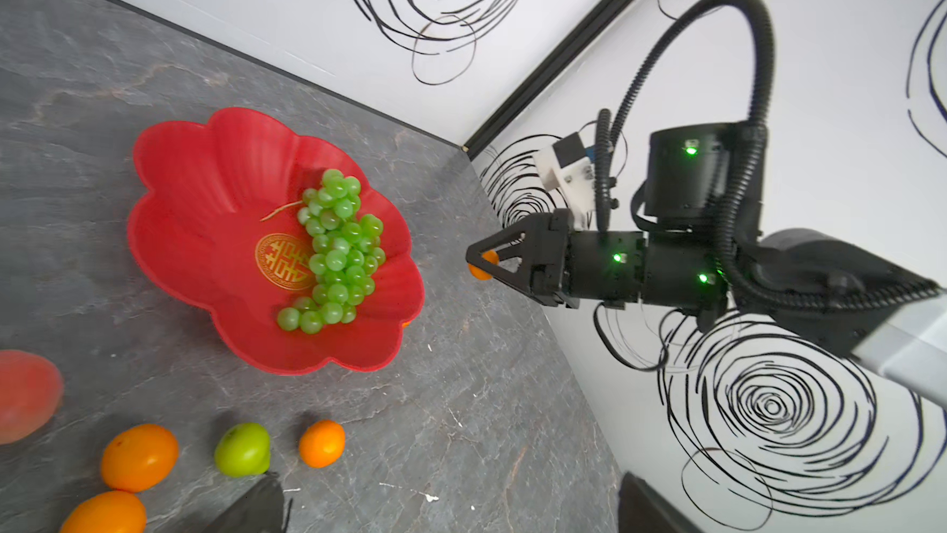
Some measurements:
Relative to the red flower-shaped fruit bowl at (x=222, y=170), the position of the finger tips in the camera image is lower.
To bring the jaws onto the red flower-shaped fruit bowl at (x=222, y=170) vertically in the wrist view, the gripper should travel 3 cm up.
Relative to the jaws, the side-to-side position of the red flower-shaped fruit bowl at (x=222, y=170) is 20 cm left.
